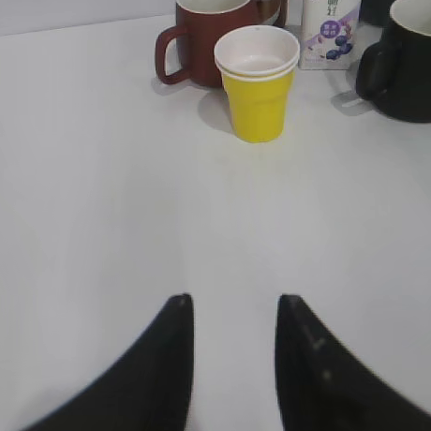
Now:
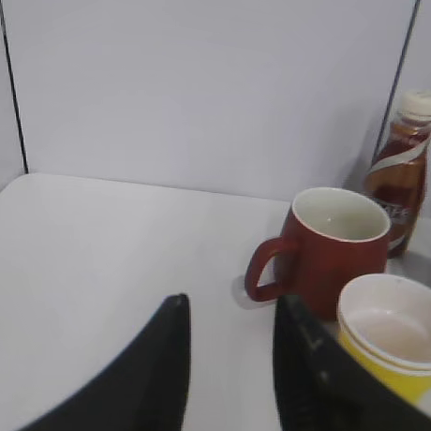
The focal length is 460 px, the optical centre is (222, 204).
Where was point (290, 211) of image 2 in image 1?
[176, 3]
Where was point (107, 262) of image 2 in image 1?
[46, 91]
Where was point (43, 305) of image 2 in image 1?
[7, 130]
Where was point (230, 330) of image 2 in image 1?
[154, 110]
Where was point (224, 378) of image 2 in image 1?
[155, 138]
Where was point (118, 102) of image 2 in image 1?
out of view
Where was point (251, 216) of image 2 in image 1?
[158, 31]
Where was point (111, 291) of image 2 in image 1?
[57, 109]
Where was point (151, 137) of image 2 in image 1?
out of view
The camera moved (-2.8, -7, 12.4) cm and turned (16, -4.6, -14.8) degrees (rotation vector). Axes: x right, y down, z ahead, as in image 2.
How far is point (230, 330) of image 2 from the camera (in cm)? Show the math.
Same point in image 1: (154, 110)
Lens distortion: small
Without the rotation = (154, 110) rotated by (-16, 4.6, 14.8) degrees = (201, 230)
Disparity in y = 230 − 330 = -100 px
Pixels from centre = 230 − 204 = 26 px
Depth = (focal length × move down − pixels from centre × move ahead) ÷ disparity = (460 × (-7) − 26 × 12.4) ÷ (-100) = (-3220 − 322.4) ÷ (-100) = -3542.4 ÷ (-100) = 35.4 cm
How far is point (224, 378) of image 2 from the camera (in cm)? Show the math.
Same point in image 1: (155, 138)
Lens distortion: small
Without the rotation = (155, 138) rotated by (-16, 4.6, 14.8) degrees = (195, 256)
Disparity in y = 256 − 378 = -122 px
Pixels from centre = 256 − 204 = 52 px
Depth = (focal length × move down − pixels from centre × move ahead) ÷ disparity = (460 × (-7) − 52 × 12.4) ÷ (-122) = (-3220 − 644.8) ÷ (-122) = -3864.8 ÷ (-122) = 31.7 cm
